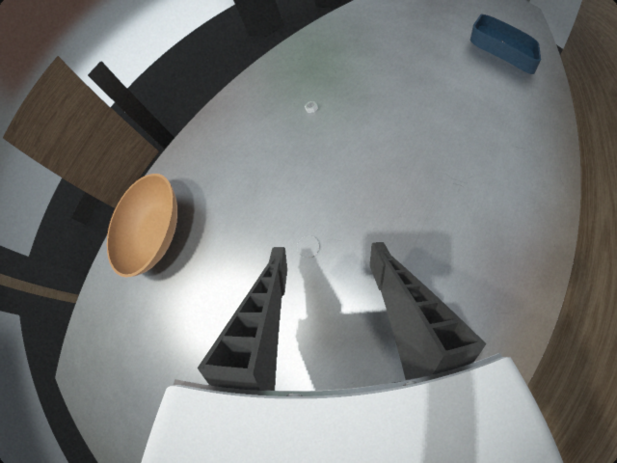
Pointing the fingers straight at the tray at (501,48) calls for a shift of 30.7cm right and 25.6cm up.
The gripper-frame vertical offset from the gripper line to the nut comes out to 9.8cm up.
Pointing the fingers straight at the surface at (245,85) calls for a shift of 10.5cm left and 14.3cm up.
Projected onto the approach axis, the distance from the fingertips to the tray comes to 19.6cm.
